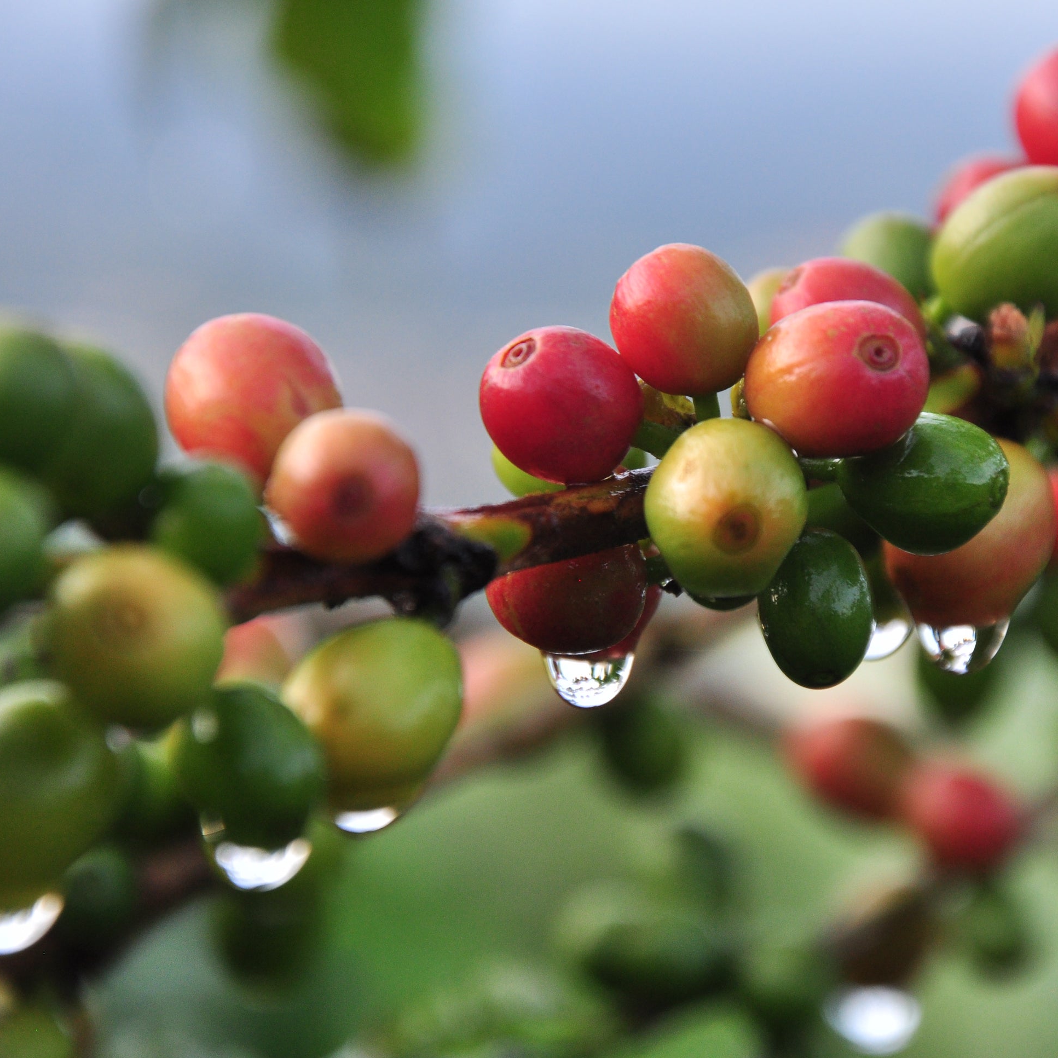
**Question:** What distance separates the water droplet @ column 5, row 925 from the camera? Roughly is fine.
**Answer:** 153 mm

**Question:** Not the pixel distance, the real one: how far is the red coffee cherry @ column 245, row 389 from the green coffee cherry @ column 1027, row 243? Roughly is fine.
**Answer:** 63 mm

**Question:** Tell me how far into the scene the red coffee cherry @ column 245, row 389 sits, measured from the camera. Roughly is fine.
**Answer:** 150 mm

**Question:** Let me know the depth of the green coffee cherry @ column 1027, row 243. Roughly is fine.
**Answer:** 168 mm

